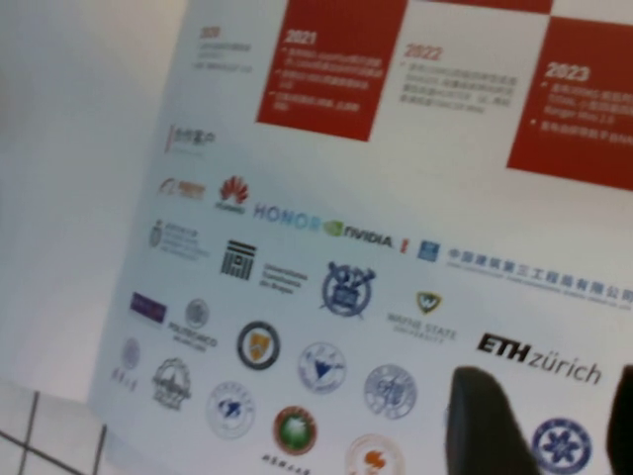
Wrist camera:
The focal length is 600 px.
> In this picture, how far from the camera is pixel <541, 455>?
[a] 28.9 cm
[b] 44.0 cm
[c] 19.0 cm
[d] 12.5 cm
c
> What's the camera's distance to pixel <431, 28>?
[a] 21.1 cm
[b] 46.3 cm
a
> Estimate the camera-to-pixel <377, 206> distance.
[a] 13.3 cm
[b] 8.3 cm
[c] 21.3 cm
c
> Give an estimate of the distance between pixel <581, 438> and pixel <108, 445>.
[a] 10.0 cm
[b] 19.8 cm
b
